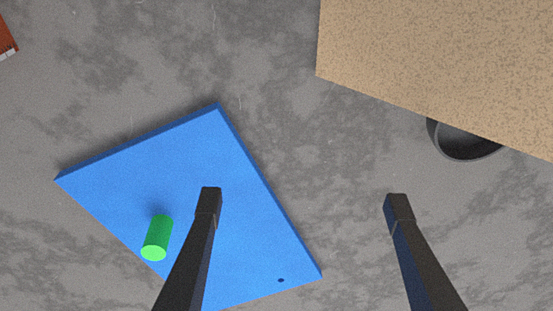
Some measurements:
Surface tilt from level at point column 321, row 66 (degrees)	49
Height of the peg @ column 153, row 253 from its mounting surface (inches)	1
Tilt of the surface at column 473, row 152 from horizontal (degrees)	87
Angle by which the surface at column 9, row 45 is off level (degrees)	90
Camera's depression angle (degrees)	54
